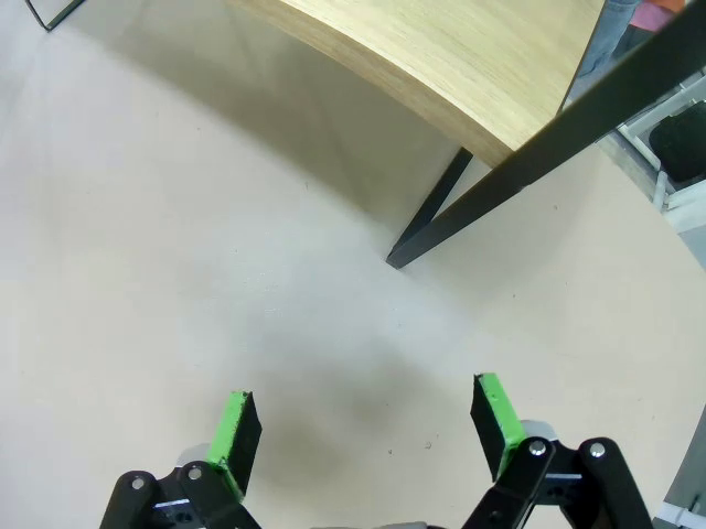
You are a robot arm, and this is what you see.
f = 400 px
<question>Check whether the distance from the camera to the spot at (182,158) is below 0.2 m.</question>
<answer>Nope</answer>
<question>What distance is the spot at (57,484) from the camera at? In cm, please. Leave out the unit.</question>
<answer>20.4</answer>
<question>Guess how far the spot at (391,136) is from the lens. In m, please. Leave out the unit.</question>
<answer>0.283</answer>
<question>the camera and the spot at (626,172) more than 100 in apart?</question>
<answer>Nope</answer>
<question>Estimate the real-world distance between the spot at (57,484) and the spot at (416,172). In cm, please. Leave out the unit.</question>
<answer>36.0</answer>
